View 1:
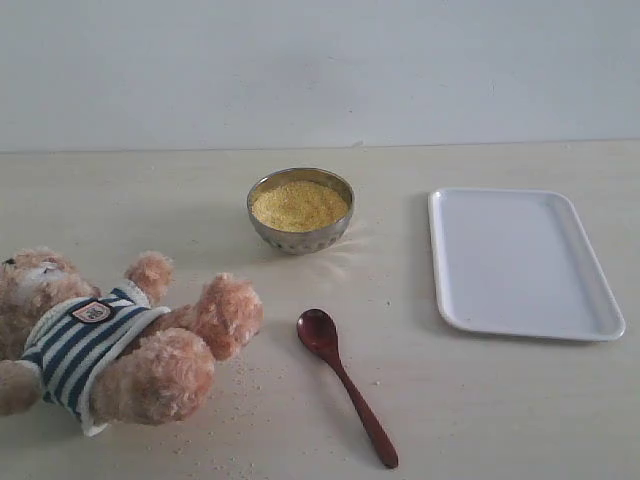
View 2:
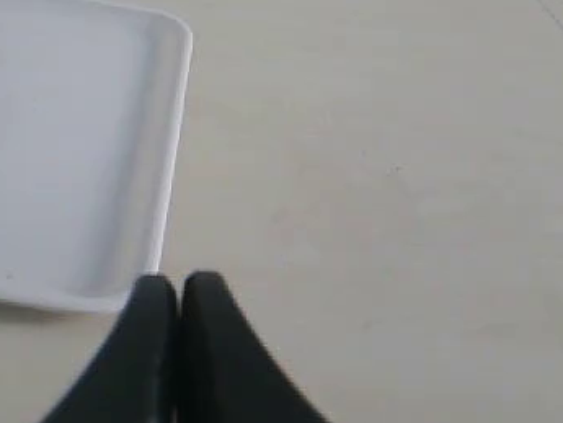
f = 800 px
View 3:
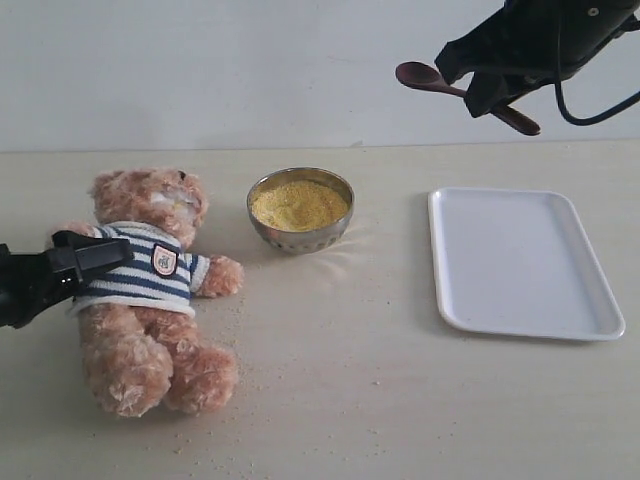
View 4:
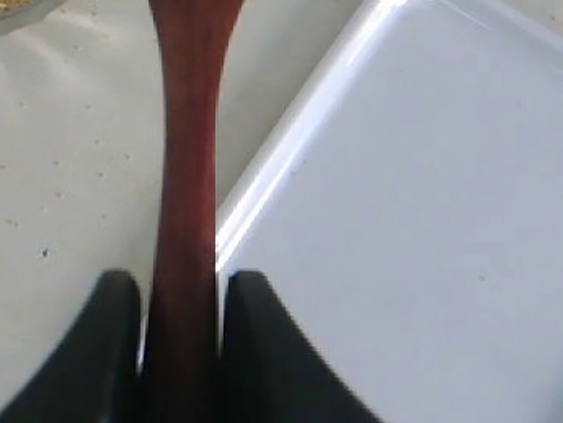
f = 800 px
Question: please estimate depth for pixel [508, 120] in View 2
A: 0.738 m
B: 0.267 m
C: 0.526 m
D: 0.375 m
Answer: C: 0.526 m

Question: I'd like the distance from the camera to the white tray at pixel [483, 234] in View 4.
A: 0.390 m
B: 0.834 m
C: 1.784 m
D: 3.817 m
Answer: A: 0.390 m

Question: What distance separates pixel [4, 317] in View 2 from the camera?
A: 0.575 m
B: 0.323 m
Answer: B: 0.323 m

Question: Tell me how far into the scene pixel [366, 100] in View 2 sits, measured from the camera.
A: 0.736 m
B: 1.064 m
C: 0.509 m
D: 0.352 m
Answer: C: 0.509 m

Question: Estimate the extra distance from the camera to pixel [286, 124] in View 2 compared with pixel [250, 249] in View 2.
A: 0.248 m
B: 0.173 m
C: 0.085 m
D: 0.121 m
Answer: C: 0.085 m

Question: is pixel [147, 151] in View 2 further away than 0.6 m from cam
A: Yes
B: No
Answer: B: No

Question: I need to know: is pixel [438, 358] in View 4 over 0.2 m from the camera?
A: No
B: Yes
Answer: B: Yes

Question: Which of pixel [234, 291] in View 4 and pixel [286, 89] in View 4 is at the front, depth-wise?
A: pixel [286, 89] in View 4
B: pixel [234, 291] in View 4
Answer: B: pixel [234, 291] in View 4

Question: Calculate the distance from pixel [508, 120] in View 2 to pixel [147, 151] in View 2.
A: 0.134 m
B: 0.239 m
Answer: B: 0.239 m

